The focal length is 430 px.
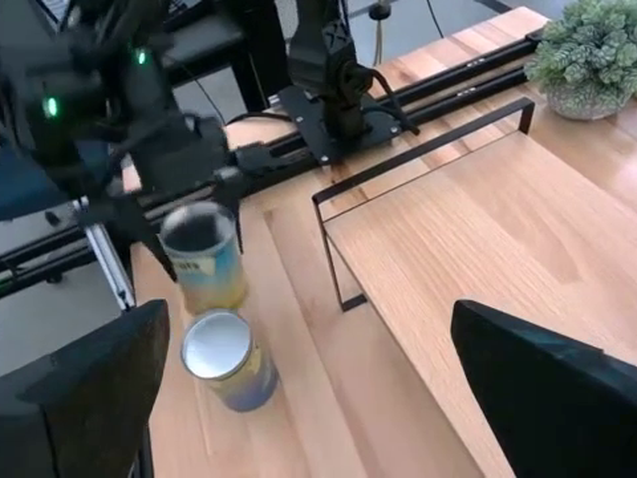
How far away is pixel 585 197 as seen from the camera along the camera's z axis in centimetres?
34.4

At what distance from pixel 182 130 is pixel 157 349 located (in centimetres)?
27.8

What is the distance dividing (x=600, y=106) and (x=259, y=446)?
0.544 m

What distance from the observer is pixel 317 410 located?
0.418 meters

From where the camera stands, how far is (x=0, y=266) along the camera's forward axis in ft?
1.980

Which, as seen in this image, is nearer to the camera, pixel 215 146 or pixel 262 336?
pixel 215 146

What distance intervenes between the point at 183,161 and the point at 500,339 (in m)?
0.307

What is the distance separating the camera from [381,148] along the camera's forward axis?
62.8cm

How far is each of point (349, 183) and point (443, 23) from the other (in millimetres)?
2500

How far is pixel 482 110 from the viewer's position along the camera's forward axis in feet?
2.125

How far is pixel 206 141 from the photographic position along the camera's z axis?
1.121 feet

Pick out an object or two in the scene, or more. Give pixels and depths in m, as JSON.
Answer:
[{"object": "yellow-and-blue label", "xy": [210, 276], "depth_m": 0.401}]

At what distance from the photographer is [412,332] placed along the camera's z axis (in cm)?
29.7

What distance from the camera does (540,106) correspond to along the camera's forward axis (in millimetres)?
632

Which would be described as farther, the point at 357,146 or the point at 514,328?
the point at 357,146

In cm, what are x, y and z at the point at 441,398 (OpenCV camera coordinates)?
(7.4, 9.7, 26.8)

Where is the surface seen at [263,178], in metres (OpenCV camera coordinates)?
(-0.081, -0.087, 0.615)
